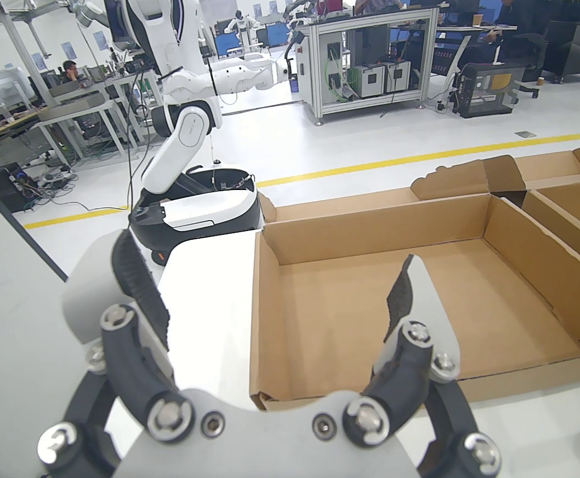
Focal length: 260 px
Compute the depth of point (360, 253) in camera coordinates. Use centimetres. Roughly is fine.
39 centimetres
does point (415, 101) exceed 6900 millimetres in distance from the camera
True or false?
false
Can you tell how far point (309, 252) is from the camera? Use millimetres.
384 millimetres
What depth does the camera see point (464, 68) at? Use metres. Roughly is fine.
2.50 metres
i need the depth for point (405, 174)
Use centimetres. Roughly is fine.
196 centimetres
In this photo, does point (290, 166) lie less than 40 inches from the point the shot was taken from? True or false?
false
